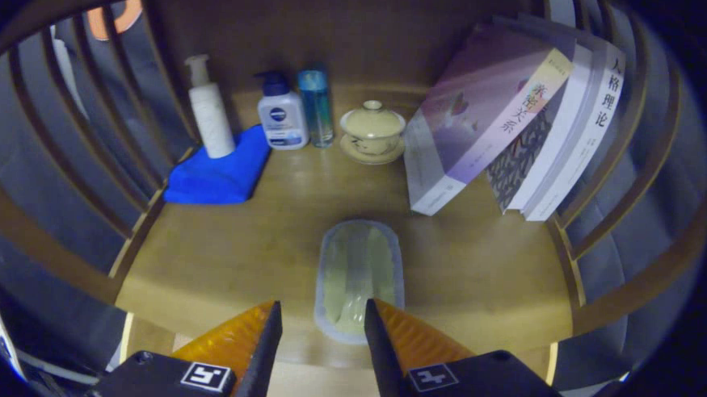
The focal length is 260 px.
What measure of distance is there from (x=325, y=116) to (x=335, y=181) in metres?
0.107

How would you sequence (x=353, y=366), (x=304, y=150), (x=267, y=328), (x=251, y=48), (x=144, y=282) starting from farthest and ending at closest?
1. (x=304, y=150)
2. (x=251, y=48)
3. (x=144, y=282)
4. (x=353, y=366)
5. (x=267, y=328)

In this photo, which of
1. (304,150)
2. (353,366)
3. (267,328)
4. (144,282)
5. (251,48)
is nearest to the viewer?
(267,328)

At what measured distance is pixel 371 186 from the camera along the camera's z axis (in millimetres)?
317

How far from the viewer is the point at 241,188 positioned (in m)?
0.301

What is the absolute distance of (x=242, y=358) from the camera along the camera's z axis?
0.074m

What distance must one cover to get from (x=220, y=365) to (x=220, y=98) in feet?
1.216

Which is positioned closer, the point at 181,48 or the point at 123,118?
the point at 123,118

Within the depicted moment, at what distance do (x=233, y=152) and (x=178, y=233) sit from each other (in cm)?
16.1

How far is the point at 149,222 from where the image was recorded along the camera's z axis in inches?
10.46

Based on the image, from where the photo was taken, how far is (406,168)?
32.2 centimetres

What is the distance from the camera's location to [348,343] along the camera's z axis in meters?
0.187

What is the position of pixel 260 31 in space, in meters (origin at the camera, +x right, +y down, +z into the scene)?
(-0.110, -0.244, 0.246)

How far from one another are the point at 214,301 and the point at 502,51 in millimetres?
399

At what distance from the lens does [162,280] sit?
218 mm

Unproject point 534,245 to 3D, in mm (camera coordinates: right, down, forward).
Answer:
(216, 62, 247)

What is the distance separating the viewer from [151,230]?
265 millimetres

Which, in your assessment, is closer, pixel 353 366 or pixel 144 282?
pixel 353 366

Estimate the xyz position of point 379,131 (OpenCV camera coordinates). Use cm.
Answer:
(3.2, -9.3, 30.5)

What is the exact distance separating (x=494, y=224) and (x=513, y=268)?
0.211 feet

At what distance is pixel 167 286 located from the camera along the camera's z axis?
0.703 feet

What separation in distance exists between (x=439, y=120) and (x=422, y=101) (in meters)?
0.086

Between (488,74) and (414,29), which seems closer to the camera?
(488,74)
